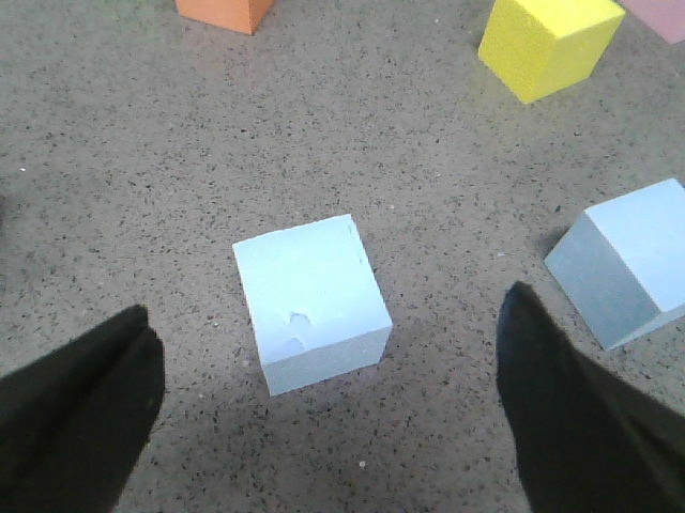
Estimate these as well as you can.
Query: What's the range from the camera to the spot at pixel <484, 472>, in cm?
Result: 25.6
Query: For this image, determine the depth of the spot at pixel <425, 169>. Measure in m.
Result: 0.348
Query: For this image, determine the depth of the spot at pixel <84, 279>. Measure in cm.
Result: 29.7
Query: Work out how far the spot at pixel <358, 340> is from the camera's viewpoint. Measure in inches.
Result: 9.2
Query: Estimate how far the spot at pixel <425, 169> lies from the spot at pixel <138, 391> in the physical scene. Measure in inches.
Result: 11.1
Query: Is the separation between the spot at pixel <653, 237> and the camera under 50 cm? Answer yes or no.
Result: Yes.
